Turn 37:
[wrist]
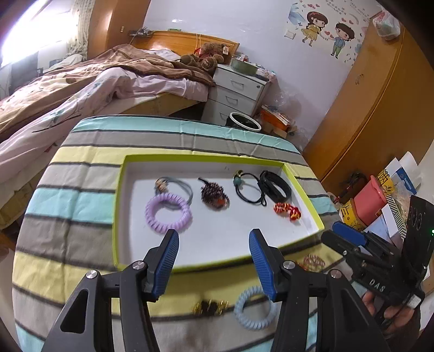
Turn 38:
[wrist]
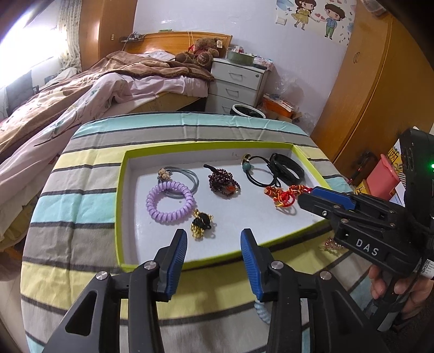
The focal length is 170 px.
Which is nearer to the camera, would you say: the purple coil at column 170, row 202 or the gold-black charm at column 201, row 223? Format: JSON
{"estimate": "gold-black charm"}

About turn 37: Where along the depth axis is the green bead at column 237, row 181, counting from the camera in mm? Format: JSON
{"estimate_mm": 260}

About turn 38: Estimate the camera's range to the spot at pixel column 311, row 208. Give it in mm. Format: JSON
{"estimate_mm": 153}

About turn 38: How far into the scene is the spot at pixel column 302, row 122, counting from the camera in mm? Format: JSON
{"estimate_mm": 1433}

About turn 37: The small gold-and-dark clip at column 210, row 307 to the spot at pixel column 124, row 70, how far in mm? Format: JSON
{"estimate_mm": 903}

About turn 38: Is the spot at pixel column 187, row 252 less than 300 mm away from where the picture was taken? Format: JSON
{"estimate": true}

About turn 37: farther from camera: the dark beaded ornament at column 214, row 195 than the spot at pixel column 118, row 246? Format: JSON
{"estimate": true}

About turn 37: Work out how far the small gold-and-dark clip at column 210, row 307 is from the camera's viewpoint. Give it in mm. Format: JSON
{"estimate_mm": 132}

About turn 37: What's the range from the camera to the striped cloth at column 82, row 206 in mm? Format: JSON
{"estimate_mm": 162}

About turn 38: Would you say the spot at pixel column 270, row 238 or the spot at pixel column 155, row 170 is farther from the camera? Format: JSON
{"estimate": "spot at pixel column 155, row 170"}

